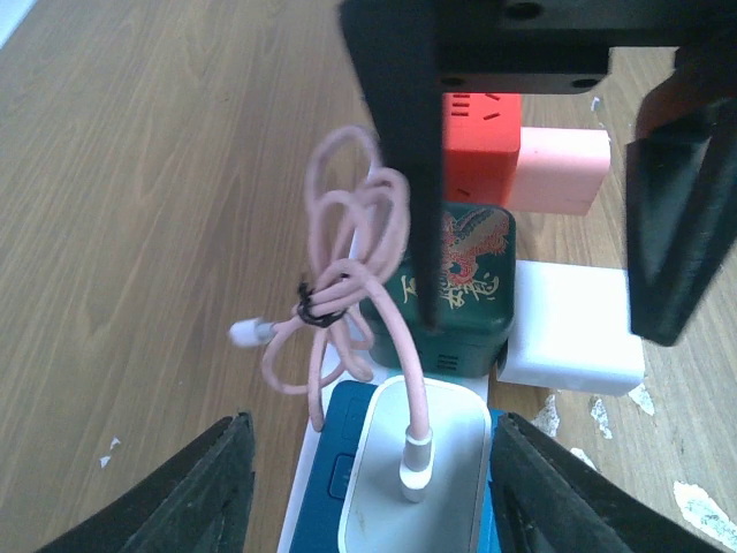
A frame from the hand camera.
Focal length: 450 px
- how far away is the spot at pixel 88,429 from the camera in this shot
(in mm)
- approximately 246 mm
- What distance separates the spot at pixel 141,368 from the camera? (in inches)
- approximately 10.3 in
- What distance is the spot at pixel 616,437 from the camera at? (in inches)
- approximately 8.4 in
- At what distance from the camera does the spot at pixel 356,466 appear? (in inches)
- approximately 3.8 in
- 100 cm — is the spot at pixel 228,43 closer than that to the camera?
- yep
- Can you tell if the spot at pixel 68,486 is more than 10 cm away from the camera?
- yep
